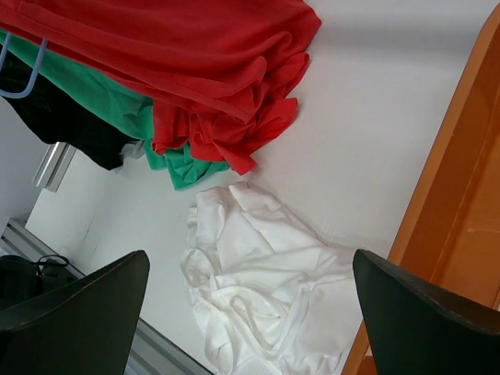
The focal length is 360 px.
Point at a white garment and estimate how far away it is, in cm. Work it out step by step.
Position in the image: (274, 298)
Edges: (248, 359), (291, 214)
Size in pixels = √((291 - 248)² + (359 - 214)²) = 151 px
Actual size ≈ 18.2 cm
Depth = focal length × actual size / size in pixels = 360 × 18.2 / 151 = 43.4 cm
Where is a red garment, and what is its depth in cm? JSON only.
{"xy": [219, 57], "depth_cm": 39.5}
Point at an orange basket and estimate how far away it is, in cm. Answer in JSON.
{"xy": [470, 234], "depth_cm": 32.8}
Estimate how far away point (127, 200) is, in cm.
61.0
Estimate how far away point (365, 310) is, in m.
0.14
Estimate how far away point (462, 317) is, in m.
0.08
